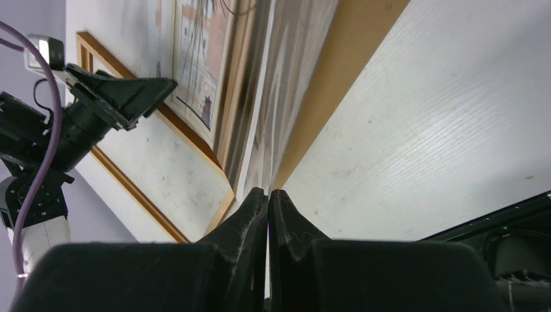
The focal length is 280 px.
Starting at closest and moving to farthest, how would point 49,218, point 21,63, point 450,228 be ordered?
1. point 450,228
2. point 49,218
3. point 21,63

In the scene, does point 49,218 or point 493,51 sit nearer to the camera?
point 493,51

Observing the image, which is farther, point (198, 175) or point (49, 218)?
point (198, 175)

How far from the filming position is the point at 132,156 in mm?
662

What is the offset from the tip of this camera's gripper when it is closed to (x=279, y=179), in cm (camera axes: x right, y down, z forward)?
(1.2, 1.8, 28.1)

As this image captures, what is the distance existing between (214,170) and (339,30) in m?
0.32

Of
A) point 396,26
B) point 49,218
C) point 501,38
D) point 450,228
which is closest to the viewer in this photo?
point 501,38

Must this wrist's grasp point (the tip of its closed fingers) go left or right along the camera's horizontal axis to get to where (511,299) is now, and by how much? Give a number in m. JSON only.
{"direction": "right", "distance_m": 0.028}

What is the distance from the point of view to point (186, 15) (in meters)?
0.39

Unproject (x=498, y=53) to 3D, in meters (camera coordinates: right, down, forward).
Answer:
(0.186, -0.084, 0.230)

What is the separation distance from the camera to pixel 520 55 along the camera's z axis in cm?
22.3

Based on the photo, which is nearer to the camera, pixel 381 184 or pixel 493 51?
pixel 493 51

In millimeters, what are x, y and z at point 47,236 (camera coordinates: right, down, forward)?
(-297, 107, 367)

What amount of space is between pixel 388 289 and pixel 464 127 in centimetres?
29.4

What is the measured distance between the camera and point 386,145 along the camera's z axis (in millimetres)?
316

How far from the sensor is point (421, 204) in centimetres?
32.4

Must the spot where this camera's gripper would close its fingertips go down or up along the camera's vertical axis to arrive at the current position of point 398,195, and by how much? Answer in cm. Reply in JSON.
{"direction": "down", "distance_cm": 3.0}

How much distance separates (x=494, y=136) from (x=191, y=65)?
391 millimetres

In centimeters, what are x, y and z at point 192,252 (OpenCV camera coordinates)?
(-1.1, 1.3, 3.8)

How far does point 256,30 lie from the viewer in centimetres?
33.4

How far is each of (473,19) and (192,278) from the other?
0.949 feet

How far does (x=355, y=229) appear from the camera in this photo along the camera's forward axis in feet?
1.29

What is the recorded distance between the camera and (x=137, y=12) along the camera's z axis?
445 millimetres

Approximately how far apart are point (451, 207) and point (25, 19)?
0.80m

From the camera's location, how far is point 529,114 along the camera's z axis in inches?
9.28

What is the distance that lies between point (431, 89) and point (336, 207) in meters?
0.20

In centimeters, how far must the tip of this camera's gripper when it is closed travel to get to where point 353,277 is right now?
11.9
